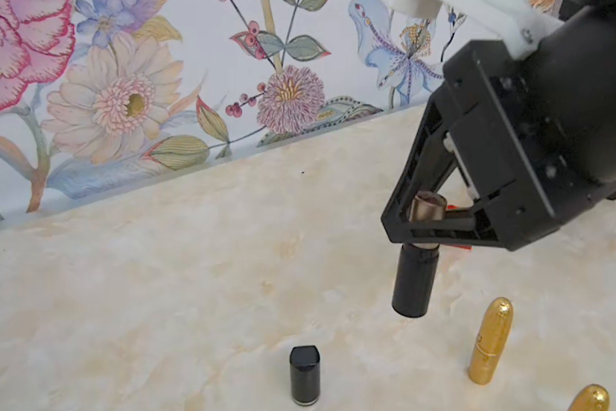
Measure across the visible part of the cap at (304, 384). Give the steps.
True size ≈ 4.2 cm
Endpoints: (304, 345), (305, 406)
Size in pixels = √((305 − 304)² + (406 − 345)²) = 61 px
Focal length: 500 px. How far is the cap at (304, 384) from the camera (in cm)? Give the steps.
Distance = focal length × true size / size in pixels = 500 × 4.2 / 61 = 34.4 cm
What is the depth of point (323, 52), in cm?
60.2
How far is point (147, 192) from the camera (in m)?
0.514
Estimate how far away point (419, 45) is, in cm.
67.9
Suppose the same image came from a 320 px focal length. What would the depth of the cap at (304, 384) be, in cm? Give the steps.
Distance = focal length × true size / size in pixels = 320 × 4.2 / 61 = 22.0 cm
